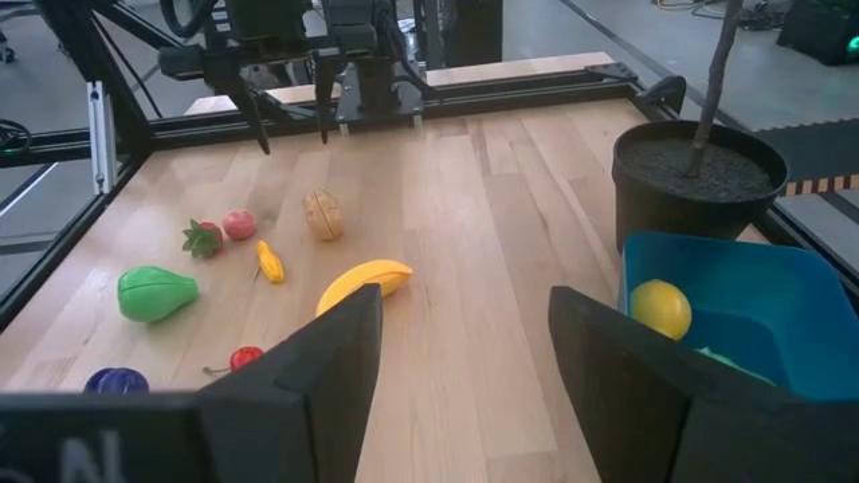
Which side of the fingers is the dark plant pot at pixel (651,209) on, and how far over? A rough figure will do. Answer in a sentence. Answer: Lining my fingers up with the dark plant pot at pixel (651,209) takes a sideways move of 0.16 m right.
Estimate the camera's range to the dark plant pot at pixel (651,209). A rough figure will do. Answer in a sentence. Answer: The depth of the dark plant pot at pixel (651,209) is 0.32 m.
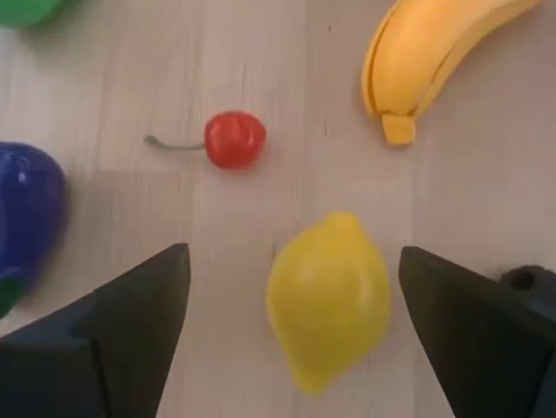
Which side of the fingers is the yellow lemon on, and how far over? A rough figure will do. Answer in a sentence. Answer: Lining my fingers up with the yellow lemon takes a sideways move of 0.01 m right.
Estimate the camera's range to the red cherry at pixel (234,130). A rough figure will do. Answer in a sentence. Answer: The depth of the red cherry at pixel (234,130) is 0.15 m.
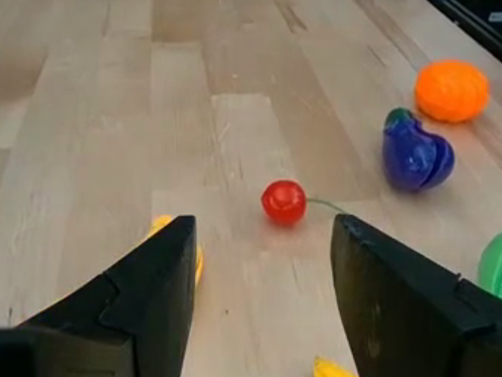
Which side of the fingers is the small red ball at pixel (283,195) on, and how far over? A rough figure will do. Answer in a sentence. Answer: Lining my fingers up with the small red ball at pixel (283,195) takes a sideways move of 0.02 m right.
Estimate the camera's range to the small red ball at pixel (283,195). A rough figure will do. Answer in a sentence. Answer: The depth of the small red ball at pixel (283,195) is 0.26 m.
